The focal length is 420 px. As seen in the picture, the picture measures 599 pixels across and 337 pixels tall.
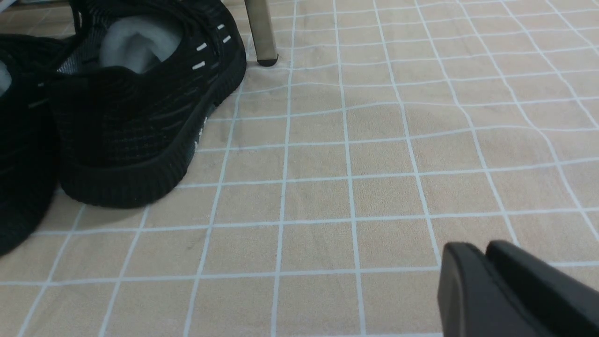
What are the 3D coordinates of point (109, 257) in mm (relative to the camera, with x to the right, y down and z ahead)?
(-111, 50, 249)

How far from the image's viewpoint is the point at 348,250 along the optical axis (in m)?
0.24

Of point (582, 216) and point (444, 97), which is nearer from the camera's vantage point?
point (582, 216)

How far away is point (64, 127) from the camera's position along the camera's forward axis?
0.24 m

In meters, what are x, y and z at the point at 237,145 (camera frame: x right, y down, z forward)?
(-0.046, -0.019, 0.310)

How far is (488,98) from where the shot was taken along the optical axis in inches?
12.59

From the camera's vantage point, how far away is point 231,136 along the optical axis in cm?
31.9

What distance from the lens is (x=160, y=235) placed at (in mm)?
258

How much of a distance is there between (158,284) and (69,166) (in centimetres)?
9.5

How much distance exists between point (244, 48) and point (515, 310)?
33.8 cm

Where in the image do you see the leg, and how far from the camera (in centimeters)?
(261, 33), 36.3 centimeters

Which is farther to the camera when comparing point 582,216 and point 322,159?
point 322,159

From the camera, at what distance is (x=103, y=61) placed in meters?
0.29

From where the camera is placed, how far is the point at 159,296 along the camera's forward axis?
228mm

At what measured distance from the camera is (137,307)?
224 millimetres

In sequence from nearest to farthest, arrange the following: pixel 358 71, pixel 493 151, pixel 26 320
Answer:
pixel 26 320
pixel 493 151
pixel 358 71

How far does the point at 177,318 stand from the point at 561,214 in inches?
8.53

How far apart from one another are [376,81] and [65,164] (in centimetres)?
23.6
